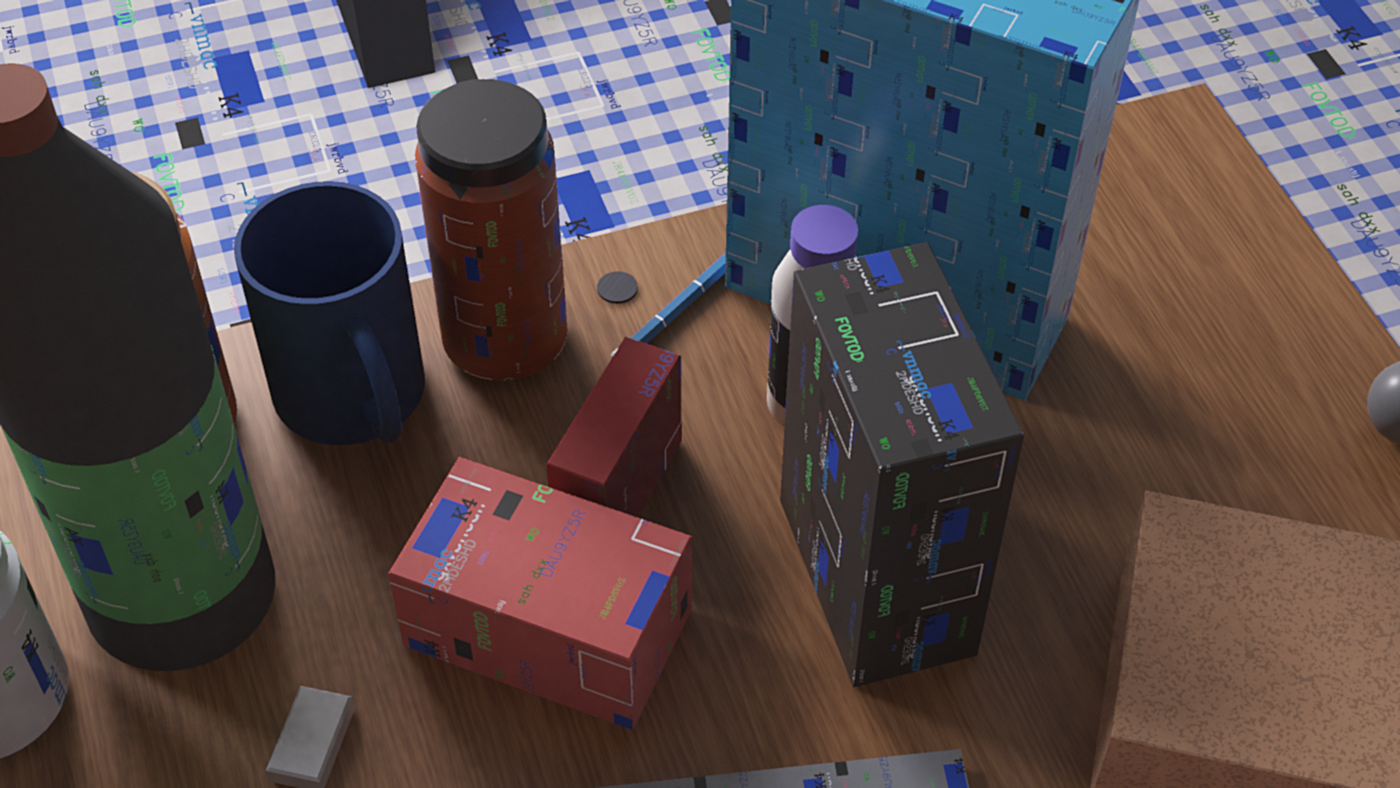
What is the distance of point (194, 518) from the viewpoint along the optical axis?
841 millimetres

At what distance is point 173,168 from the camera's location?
2353 millimetres

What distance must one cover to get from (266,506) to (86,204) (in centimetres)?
27.6

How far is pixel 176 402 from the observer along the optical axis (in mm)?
791

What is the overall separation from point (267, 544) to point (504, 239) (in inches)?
6.97

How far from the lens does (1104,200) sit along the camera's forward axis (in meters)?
1.098

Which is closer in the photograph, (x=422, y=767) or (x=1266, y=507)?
(x=422, y=767)

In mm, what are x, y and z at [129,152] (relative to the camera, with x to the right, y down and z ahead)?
(-667, -282, 2369)

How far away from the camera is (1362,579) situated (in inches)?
34.20

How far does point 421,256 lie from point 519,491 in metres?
1.401

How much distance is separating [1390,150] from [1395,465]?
1505 millimetres

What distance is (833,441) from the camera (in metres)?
0.842

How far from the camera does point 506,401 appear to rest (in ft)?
3.313

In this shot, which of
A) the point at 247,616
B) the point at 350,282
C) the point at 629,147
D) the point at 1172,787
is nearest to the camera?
the point at 1172,787

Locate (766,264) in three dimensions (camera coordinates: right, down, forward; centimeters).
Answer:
(3.4, -6.6, 102.8)

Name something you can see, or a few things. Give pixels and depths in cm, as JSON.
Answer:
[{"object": "jar", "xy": [492, 228], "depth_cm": 92.4}]

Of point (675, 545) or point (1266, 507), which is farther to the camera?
point (1266, 507)

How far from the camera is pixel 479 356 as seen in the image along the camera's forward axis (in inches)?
39.27
